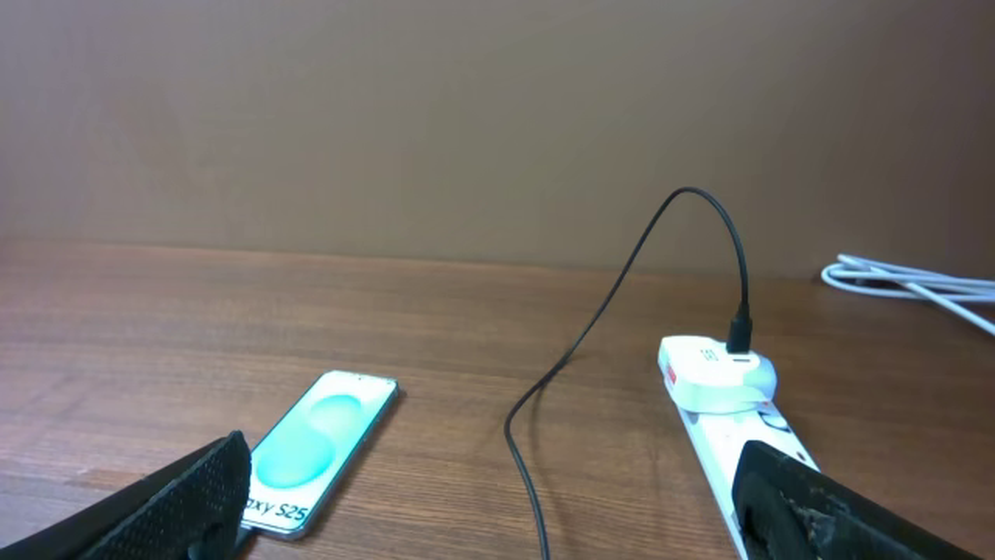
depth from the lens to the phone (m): 0.339
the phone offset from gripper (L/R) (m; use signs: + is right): -0.128
